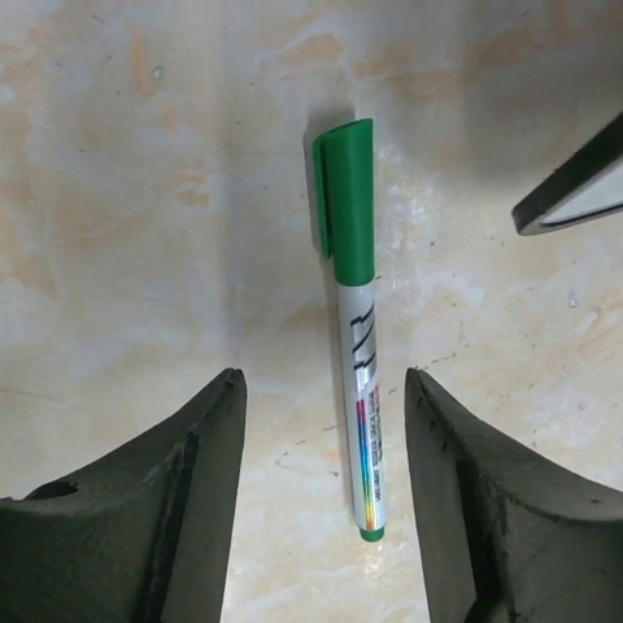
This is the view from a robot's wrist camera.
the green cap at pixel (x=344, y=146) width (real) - 1.5 centimeters.
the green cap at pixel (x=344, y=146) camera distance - 13.5 centimeters.
